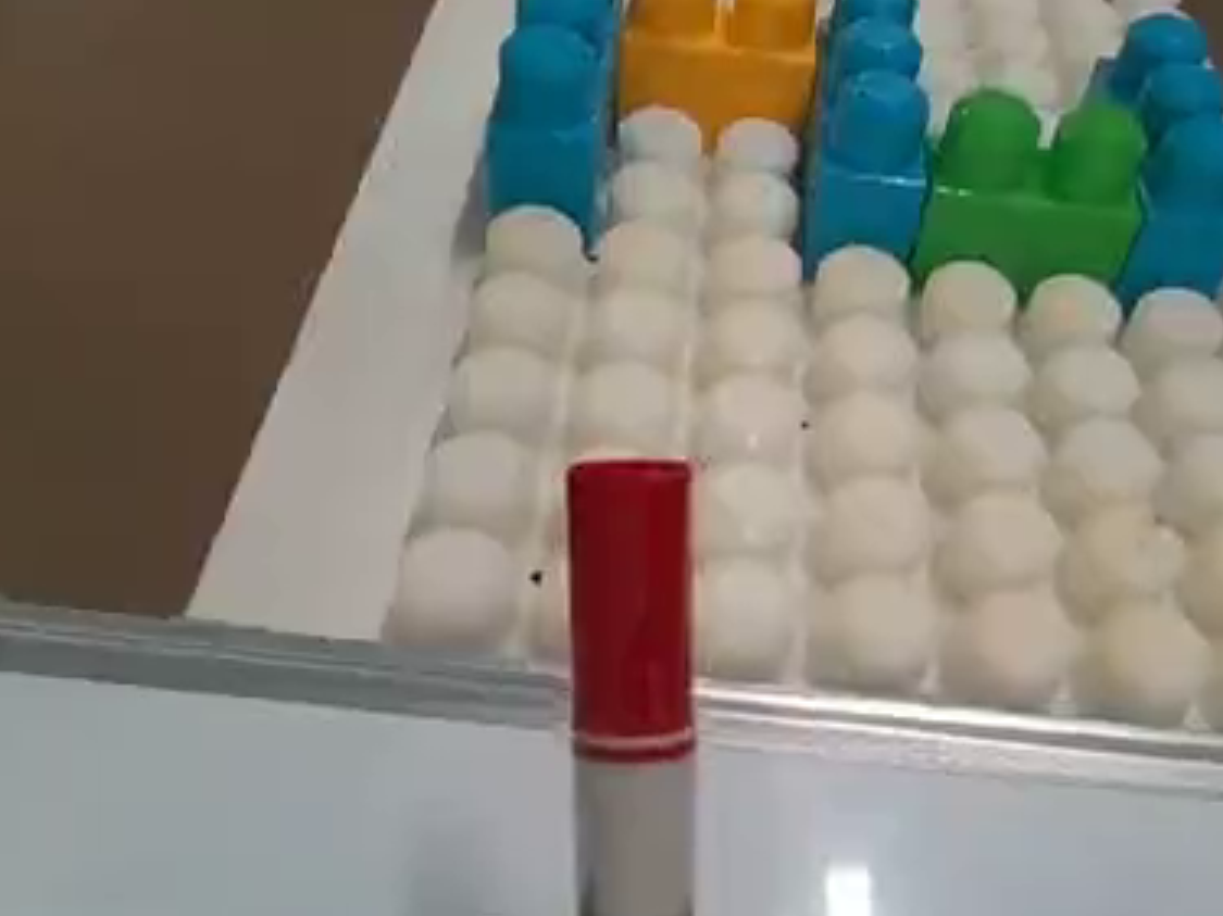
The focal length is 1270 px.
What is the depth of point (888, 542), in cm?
29.8
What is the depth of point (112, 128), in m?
0.408
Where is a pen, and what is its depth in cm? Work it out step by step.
Location: (624, 780)
Opposite edges: (580, 913), (694, 911)
Span in pixels = √((694 − 580)² + (913 − 911)²) = 114 px
Physical span ≈ 1.2 cm
Distance = focal length × physical span ÷ span in pixels = 1270 × 1.2 ÷ 114 = 13.4 cm
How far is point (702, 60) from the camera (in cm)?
39.6
